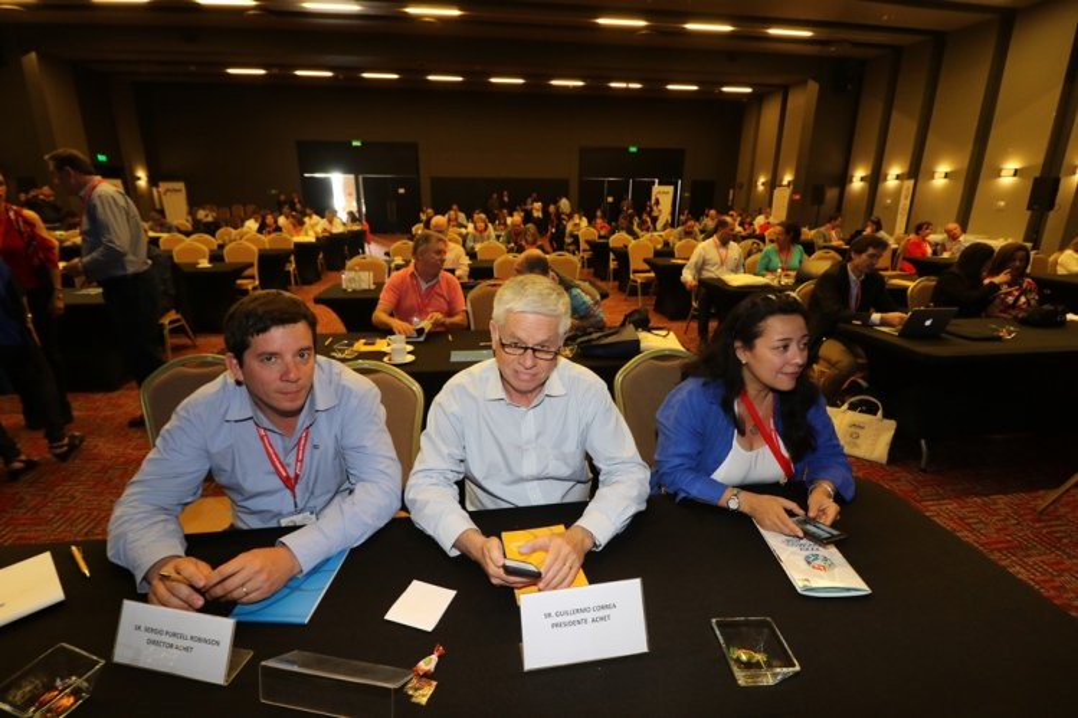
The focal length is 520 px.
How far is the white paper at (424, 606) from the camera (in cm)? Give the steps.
Edge pixels: (384, 618), (456, 591)
True size ~ 15.3 cm
Apparent size = sqrt((456 - 384)**2 + (618 - 591)**2) = 77 px
Depth = focal length * true size / apparent size = 520 * 15.3 / 77 = 103.3 cm
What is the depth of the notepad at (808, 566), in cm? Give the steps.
Edge pixels: (758, 528), (871, 593)
True size ~ 28.3 cm
Apparent size = sqrt((871 - 758)**2 + (593 - 528)**2) = 130 px
Depth = focal length * true size / apparent size = 520 * 28.3 / 130 = 113.2 cm
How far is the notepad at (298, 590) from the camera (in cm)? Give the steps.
Edge pixels: (230, 614), (347, 555)
True size ~ 26.4 cm
Apparent size = sqrt((347 - 230)**2 + (614 - 555)**2) = 131 px
Depth = focal length * true size / apparent size = 520 * 26.4 / 131 = 104.8 cm
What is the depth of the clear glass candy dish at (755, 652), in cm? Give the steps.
Edge pixels: (739, 617), (774, 685)
True size ~ 13.8 cm
Apparent size = sqrt((774 - 739)**2 + (685 - 617)**2) = 76 px
Depth = focal length * true size / apparent size = 520 * 13.8 / 76 = 94.4 cm
